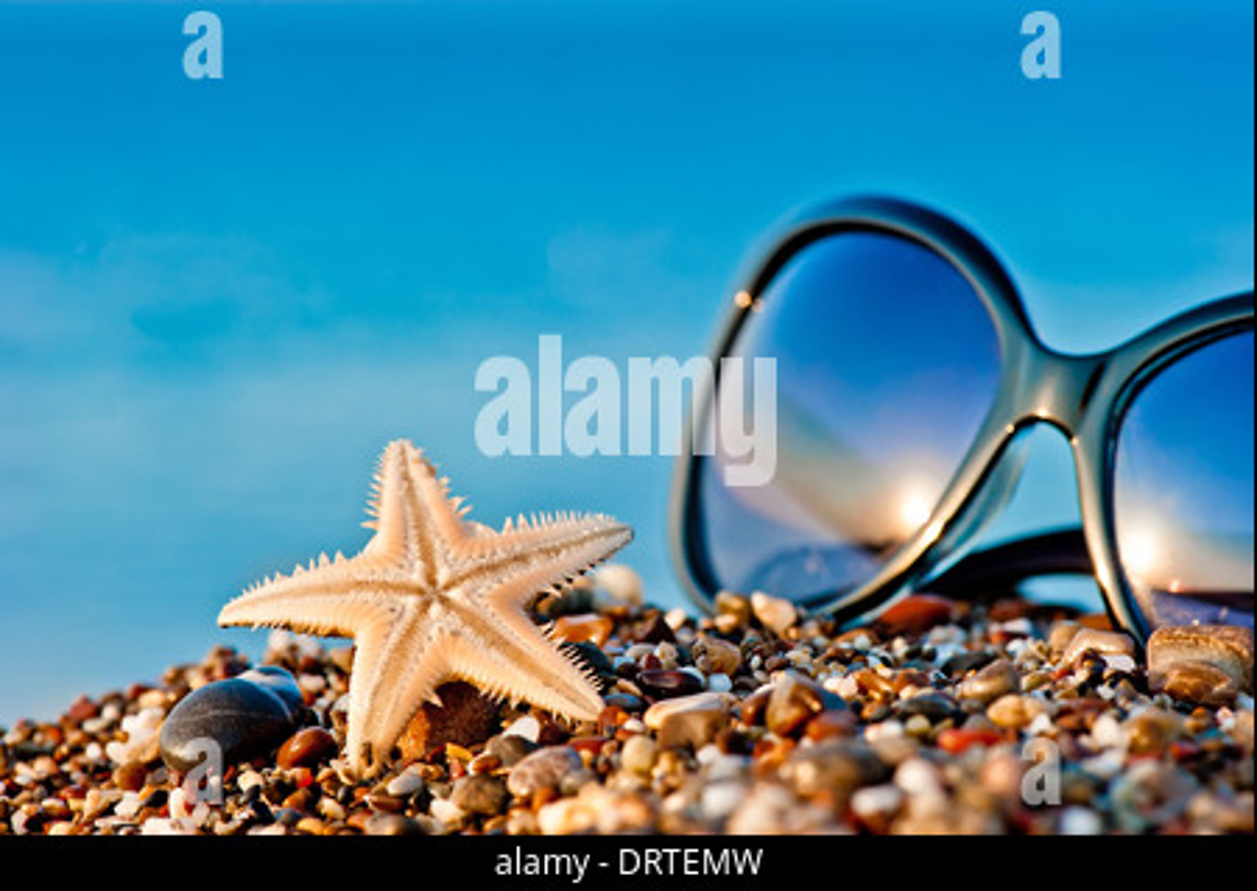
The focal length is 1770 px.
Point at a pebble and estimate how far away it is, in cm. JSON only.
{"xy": [230, 719], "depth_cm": 20.9}
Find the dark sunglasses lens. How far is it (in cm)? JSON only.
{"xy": [850, 414], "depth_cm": 30.8}
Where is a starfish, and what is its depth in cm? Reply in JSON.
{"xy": [437, 604], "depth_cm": 20.0}
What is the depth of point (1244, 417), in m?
0.260
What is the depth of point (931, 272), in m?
0.302
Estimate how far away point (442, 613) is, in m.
0.199
